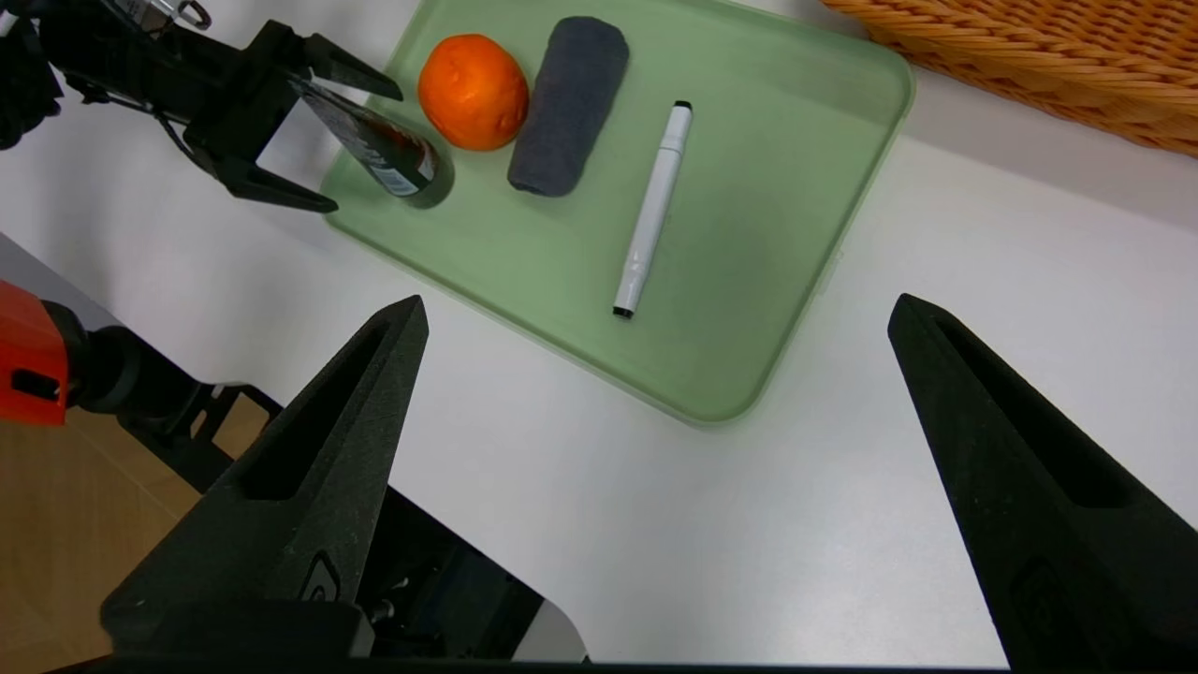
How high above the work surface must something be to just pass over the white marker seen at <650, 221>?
~1.8 centimetres.
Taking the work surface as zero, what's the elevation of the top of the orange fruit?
~7.5 centimetres.
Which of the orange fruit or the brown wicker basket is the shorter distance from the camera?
The brown wicker basket.
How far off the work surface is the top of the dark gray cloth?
~5.2 centimetres.
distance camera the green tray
~39.8 centimetres.
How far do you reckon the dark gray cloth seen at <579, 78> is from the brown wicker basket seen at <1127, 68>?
~28.5 centimetres.
